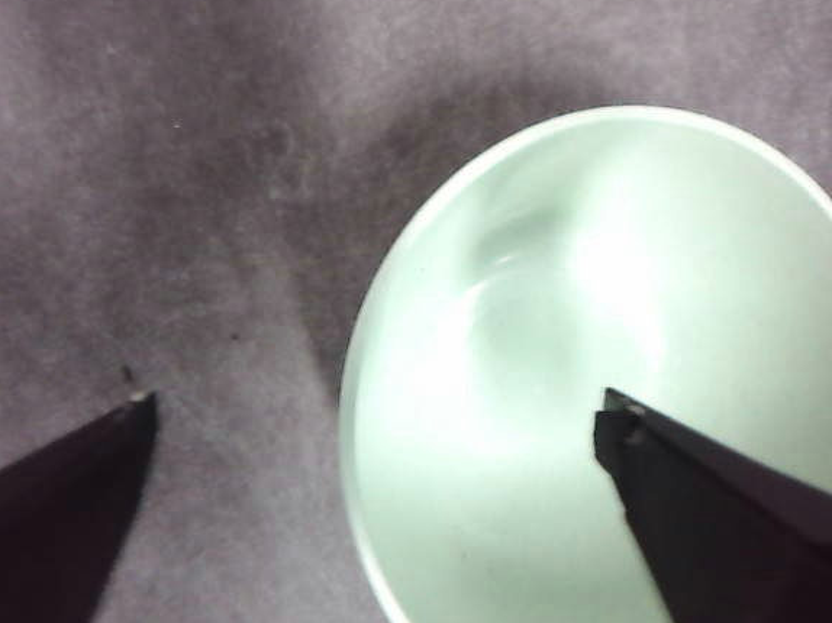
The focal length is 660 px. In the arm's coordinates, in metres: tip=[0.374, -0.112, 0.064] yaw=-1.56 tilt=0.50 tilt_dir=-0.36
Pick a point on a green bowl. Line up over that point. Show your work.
Green bowl: at (637, 249)
Spot straight below the gripper: (367, 408)
Gap right in the image ~ 0.084 m
Gap up in the image ~ 0.041 m
Image right, in the arm's axes = (cos(yaw), sin(yaw)) = (cos(-1.56), sin(-1.56)) = (0.011, -1.000)
Image up, in the arm's axes = (-sin(yaw), cos(yaw)) = (1.000, 0.011)
Move = gap right * image right + gap up * image up = 0.084 * (0.011, -1.000) + 0.041 * (1.000, 0.011) = (0.042, -0.084) m
New position = tip + move = (0.374, -0.112) + (0.042, -0.084) = (0.416, -0.196) m
Length of the move = sqrt(0.042**2 + (-0.084)**2) = 0.094 m
Lined up before the move (within 0.02 m)? 0.094 >= 0.02, so no
